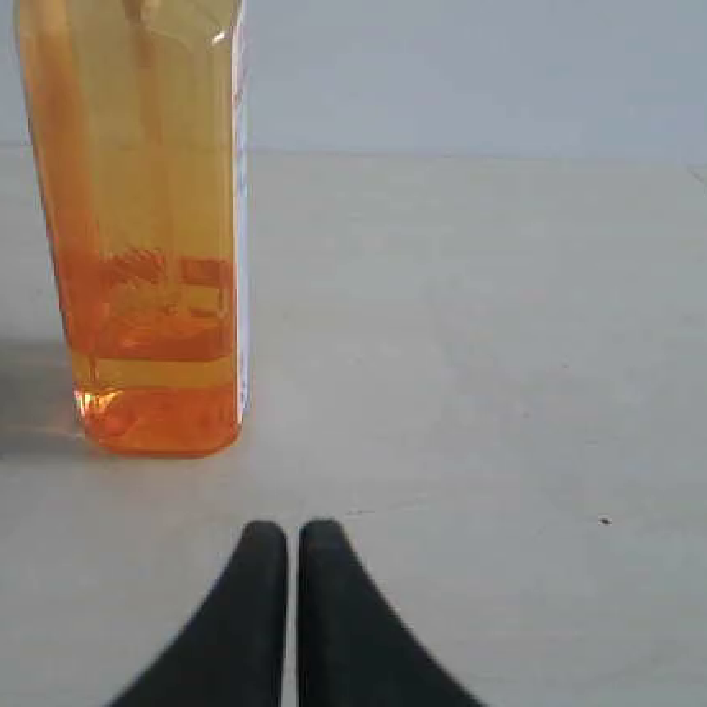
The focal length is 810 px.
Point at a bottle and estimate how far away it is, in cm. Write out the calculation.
Position in the image: (153, 249)
Opposite edges: (46, 228), (238, 227)
Span in the image = sqrt((238 - 46)^2 + (228 - 227)^2) = 192 px
Real span: about 7.1 cm
Depth = focal length * real span / span in the image = 810 * 7.1 / 192 = 30.0 cm
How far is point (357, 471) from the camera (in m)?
0.36
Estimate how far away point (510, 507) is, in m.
0.35
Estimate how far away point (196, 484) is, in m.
0.35
